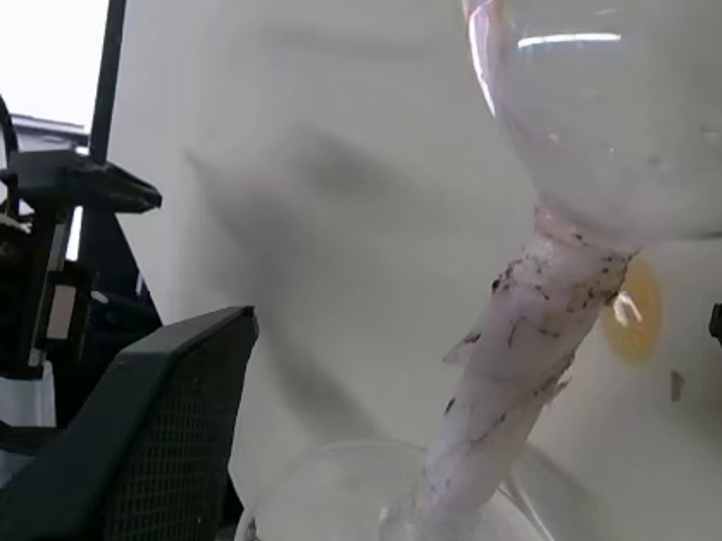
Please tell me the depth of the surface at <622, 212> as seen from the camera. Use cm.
8.9

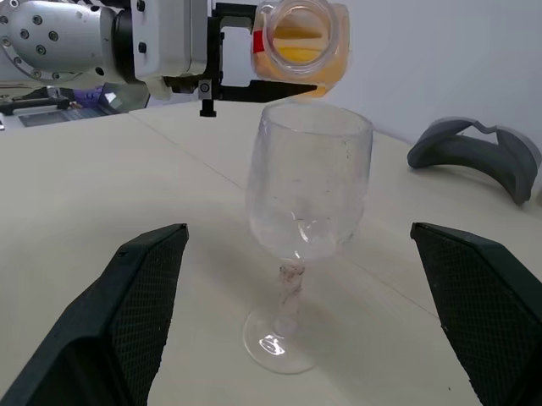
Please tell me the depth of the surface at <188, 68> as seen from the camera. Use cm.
19.5

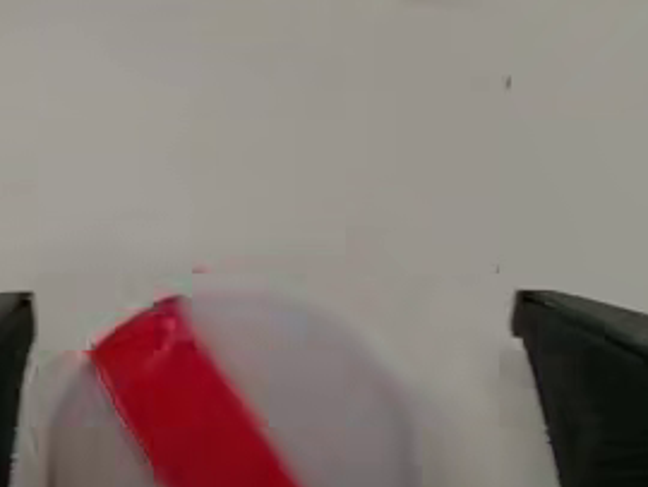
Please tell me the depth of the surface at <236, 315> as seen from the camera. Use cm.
10.1

